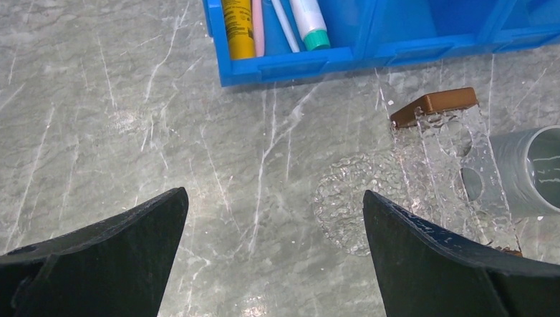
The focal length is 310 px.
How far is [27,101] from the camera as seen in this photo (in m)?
0.331

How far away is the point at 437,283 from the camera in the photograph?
0.075 m

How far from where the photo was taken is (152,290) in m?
0.115

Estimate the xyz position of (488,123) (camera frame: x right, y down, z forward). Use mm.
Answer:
(276, -46, 399)

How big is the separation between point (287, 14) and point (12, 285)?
1.234 ft

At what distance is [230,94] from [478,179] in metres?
0.283

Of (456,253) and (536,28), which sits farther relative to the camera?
(536,28)

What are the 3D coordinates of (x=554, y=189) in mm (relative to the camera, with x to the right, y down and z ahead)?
(310, 35, 338)

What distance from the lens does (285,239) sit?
0.343 metres

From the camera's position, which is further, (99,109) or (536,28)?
(536,28)

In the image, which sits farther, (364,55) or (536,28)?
(536,28)

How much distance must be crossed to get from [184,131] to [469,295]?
325 millimetres

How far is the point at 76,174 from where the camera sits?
0.326 metres

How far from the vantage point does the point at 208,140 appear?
349mm

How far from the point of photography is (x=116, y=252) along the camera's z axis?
91 mm

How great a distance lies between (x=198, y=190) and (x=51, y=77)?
201 millimetres

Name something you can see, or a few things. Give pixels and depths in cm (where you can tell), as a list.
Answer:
- clear ridged strip (456, 165)
- teal cap (316, 40): 34.6 cm
- yellow-orange toothpaste (235, 18): 34.2 cm

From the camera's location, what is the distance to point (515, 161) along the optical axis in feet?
0.999
